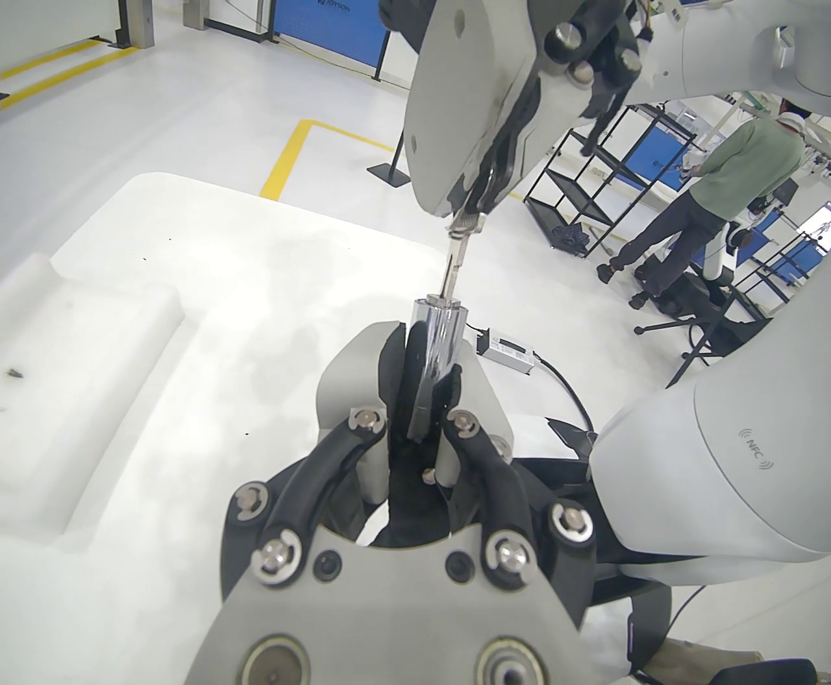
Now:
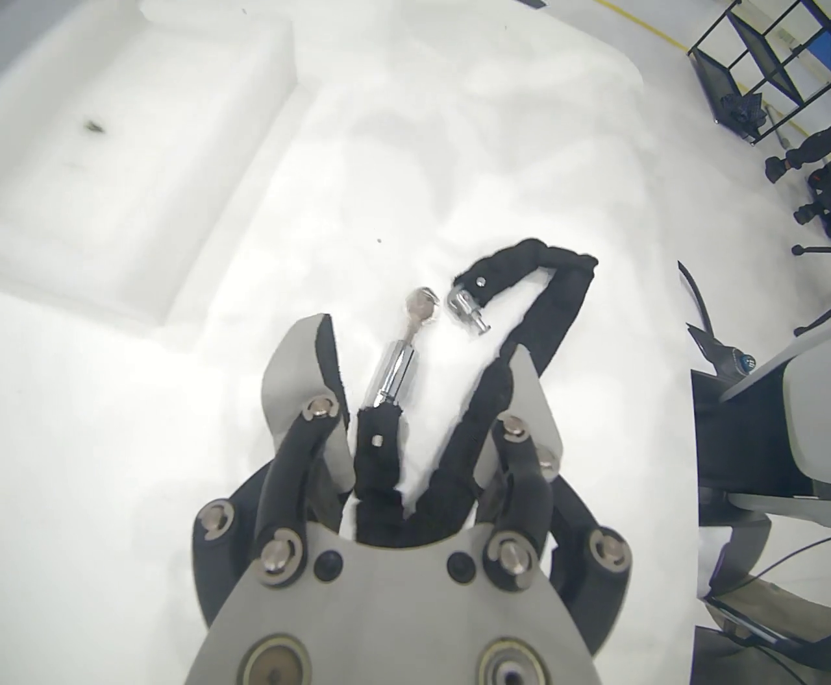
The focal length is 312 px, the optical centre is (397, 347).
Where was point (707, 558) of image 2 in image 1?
[617, 633]
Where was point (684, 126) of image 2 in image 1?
[527, 255]
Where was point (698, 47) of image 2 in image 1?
[530, 195]
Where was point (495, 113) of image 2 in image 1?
[338, 317]
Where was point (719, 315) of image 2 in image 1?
[589, 395]
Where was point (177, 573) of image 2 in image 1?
out of view
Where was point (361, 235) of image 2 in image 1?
[232, 431]
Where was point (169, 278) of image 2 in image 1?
[72, 496]
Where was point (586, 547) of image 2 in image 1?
on the gripper
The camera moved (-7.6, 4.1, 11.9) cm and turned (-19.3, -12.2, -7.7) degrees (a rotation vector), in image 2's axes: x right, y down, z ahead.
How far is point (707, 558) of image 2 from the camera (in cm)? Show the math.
Same point in image 1: (617, 633)
Lens distortion: too large to triangulate
Depth ≈ 52.3 cm
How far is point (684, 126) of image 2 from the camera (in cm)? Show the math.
Same point in image 1: (527, 255)
Lens distortion: too large to triangulate
Depth ≈ 161.4 cm
